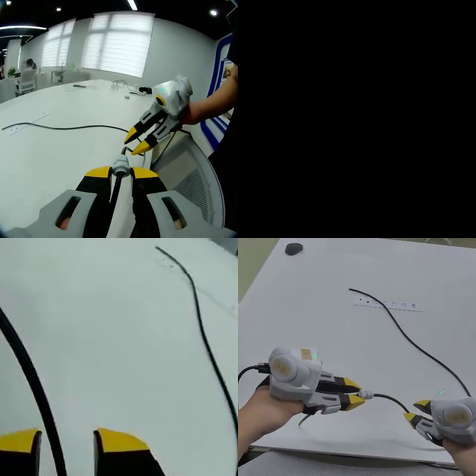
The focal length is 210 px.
[request] Out of pixel <106, 314> and pixel <214, 434>, which is closer in?
[reply] Pixel <214, 434>.
[request] Relative to the camera, is pixel <76, 375> nearer than pixel <200, 338>? Yes or no?
[reply] Yes.
[request] Is the camera closer to pixel <126, 338> than to pixel <116, 413>? Yes or no?
[reply] No.
[request] Find the depth of pixel <52, 329>. Measure in mm.
[reply] 300 millimetres.
[request] Estimate the distance that separates pixel <76, 375> and pixel <52, 329>. Measure in mm.
[reply] 82 millimetres.
[request] what's the real distance pixel <106, 314> to pixel <214, 434>
Measure in mm.
[reply] 258 millimetres.
